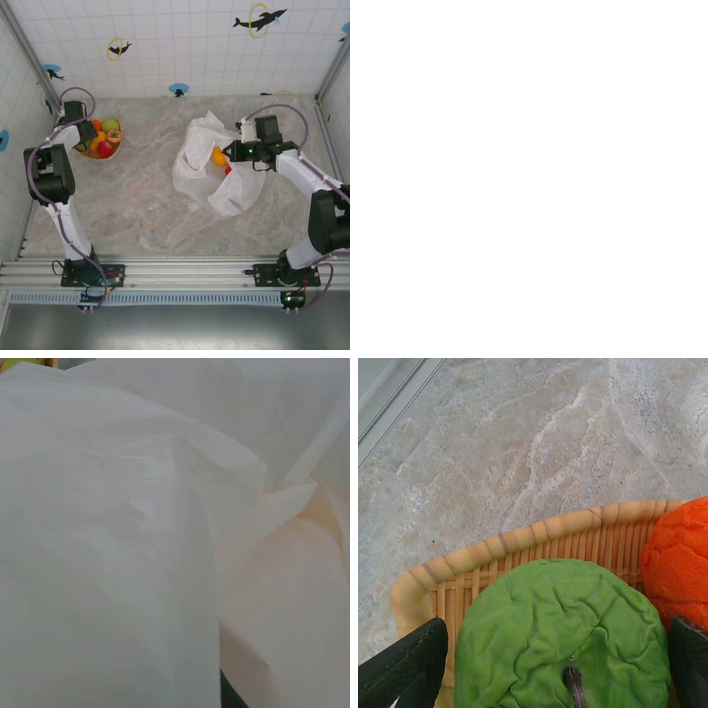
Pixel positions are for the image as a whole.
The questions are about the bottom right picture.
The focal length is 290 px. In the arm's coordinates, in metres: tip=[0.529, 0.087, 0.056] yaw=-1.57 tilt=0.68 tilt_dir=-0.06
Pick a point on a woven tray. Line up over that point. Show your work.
Woven tray: pixel (539, 533)
Spot straight below the gripper: (557, 632)
Gap right in the image ≈ -0.006 m
Gap up in the image ≈ 0.038 m
Image right, in the arm's axes = (cos(yaw), sin(yaw)) = (cos(-1.57), sin(-1.57)) = (0.001, -1.000)
Image up, in the arm's axes = (-sin(yaw), cos(yaw)) = (1.000, 0.001)
Move = gap right × image right + gap up × image up = -0.006 × (0.001, -1.000) + 0.038 × (1.000, 0.001) = (0.038, 0.006) m
Goal = tip + move = (0.529, 0.087) + (0.038, 0.006) = (0.567, 0.093) m
Length of the move = √(0.038² + 0.006²) = 0.038 m
Lined up before the move (within 0.02 m)? 0.038 ≥ 0.02, so no
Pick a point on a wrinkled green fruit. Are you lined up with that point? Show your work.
Wrinkled green fruit: pixel (561, 635)
Spot straight below the gripper: (557, 632)
Gap right in the image ≈ 0.000 m
Gap up in the image ≈ 0.002 m
Image right, in the arm's axes = (cos(yaw), sin(yaw)) = (cos(-1.57), sin(-1.57)) = (0.001, -1.000)
Image up, in the arm's axes = (-sin(yaw), cos(yaw)) = (1.000, 0.001)
Move = gap right × image right + gap up × image up = 0.000 × (0.001, -1.000) + 0.002 × (1.000, 0.001) = (0.002, 0.000) m
Goal = tip + move = (0.529, 0.087) + (0.002, 0.000) = (0.531, 0.087) m
Length of the move = √(0.002² + 0.000²) = 0.002 m
Lined up (within 0.02 m)? 0.002 < 0.02, so yes
